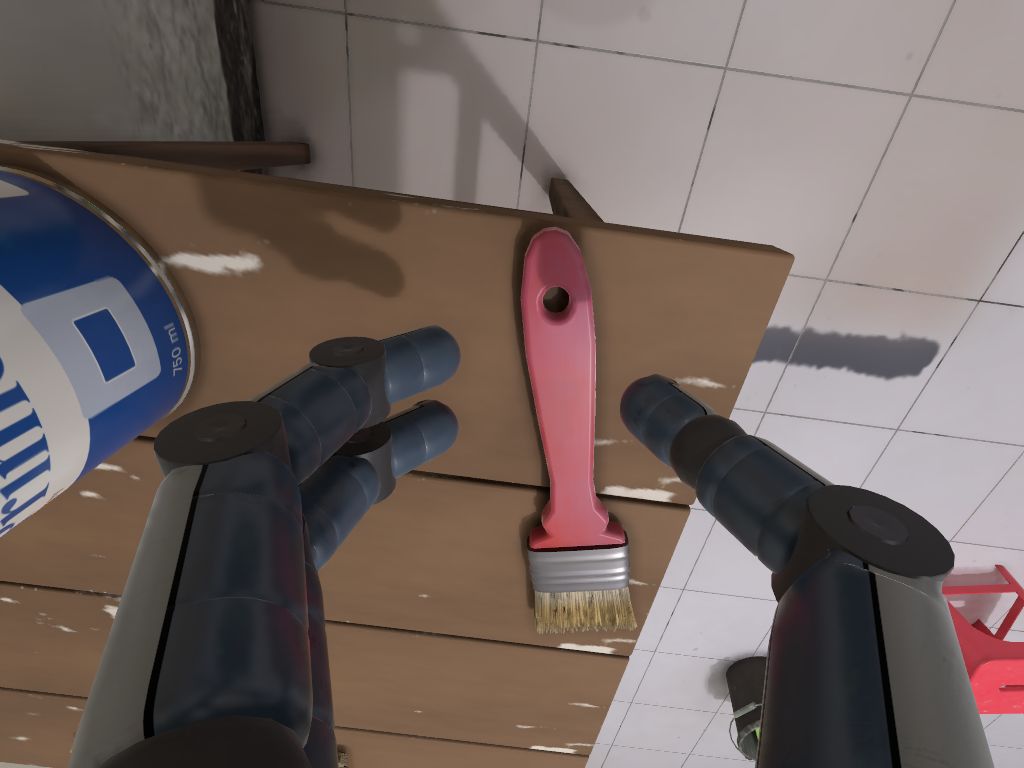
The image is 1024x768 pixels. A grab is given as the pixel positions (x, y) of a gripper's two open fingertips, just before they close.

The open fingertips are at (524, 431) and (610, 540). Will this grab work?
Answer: No

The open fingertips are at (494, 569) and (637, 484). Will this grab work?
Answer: Yes

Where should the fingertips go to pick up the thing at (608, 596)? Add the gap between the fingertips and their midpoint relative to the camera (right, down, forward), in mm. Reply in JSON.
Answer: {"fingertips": [[523, 472], [616, 465]], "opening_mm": 41, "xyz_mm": [26, 38, 204]}

